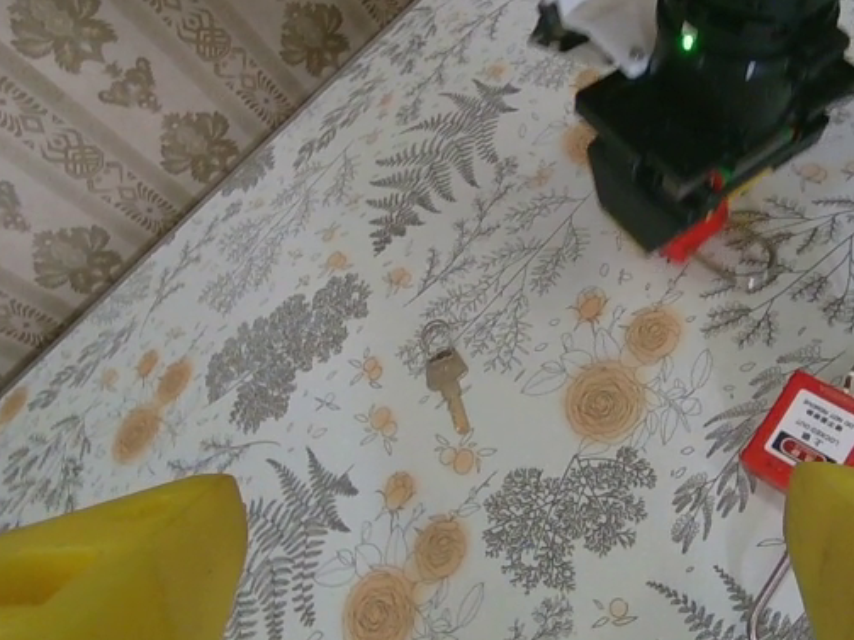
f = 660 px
**To come at the label at (817,432) from its side facing away from the gripper, should you approach it from its left or right, in the camera's view?
1: left
2: right**
2

**To shift a digital zoom from framing the label at (817,432) to framing the key at (447,367), which horizontal direction must the view pan in the image, right or left?
1: left
2: right**
1

